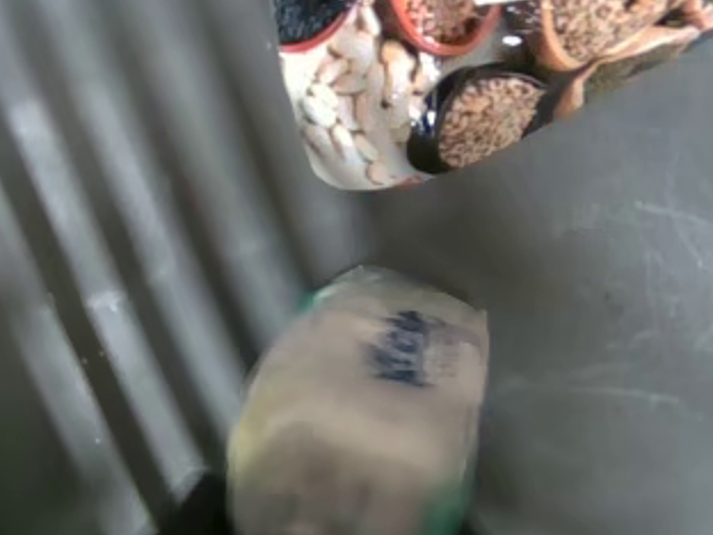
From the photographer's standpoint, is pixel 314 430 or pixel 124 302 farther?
pixel 124 302

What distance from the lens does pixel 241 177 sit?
4.54 inches

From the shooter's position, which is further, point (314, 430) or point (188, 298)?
point (188, 298)

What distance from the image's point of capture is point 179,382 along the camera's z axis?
0.404ft

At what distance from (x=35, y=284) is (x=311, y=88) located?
0.189ft

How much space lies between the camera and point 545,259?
116mm

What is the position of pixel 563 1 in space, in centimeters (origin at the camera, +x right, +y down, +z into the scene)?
(2.3, -3.0, 8.4)

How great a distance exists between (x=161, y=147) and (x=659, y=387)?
0.285 ft

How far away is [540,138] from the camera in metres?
0.112

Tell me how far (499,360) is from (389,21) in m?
0.056

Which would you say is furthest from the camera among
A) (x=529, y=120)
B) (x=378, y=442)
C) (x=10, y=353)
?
(x=10, y=353)

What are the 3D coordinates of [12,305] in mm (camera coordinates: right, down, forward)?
(-56, 6, 119)

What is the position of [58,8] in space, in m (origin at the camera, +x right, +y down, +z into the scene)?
(-0.045, -0.040, 0.109)

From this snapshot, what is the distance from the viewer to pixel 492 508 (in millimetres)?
126

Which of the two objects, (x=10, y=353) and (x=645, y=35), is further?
(x=10, y=353)

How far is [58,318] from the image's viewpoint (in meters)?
0.120

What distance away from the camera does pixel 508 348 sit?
12.0 centimetres

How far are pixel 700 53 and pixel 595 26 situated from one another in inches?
1.24

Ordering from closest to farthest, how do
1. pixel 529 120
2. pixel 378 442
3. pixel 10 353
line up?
pixel 378 442 < pixel 529 120 < pixel 10 353

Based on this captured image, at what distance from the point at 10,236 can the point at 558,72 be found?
0.087m

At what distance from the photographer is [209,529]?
0.248 ft

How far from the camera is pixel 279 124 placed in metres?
0.113

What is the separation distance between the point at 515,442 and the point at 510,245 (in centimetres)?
3.3
